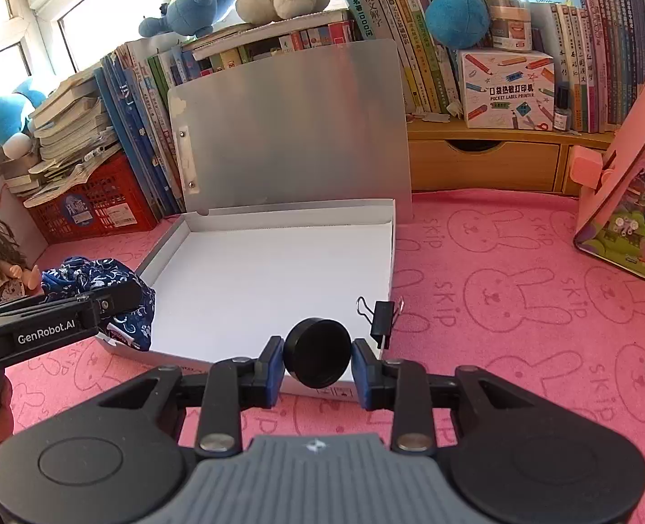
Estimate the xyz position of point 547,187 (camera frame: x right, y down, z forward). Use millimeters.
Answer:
(295, -98, 363)

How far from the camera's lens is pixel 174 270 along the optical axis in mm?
400

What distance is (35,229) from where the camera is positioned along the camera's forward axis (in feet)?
1.832

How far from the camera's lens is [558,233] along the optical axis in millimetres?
321

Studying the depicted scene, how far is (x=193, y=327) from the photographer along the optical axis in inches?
12.73

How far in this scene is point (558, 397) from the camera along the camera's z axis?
197mm

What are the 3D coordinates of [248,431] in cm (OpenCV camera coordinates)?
(-5.6, 13.0, 23.1)

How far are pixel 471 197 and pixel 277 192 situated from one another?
0.248 meters

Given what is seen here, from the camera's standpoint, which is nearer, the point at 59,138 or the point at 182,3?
the point at 182,3

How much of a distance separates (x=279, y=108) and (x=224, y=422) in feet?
1.261

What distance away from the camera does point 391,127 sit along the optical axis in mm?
348

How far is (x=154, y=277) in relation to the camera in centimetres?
38.9

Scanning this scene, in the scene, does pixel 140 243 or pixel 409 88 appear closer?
pixel 409 88

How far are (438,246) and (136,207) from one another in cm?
45.1

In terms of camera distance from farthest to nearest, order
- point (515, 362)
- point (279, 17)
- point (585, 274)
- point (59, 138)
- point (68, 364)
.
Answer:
1. point (59, 138)
2. point (279, 17)
3. point (68, 364)
4. point (585, 274)
5. point (515, 362)

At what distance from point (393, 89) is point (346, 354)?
1.006 feet

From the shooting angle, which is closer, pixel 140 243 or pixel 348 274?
pixel 348 274

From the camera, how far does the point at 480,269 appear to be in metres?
0.310

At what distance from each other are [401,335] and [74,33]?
926 millimetres

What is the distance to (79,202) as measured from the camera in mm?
505

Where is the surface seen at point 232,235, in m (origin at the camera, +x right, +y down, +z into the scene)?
(-0.117, -0.036, 0.432)

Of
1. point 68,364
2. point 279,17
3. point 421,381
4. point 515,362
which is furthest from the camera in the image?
point 279,17

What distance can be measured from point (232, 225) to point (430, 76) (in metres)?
0.330
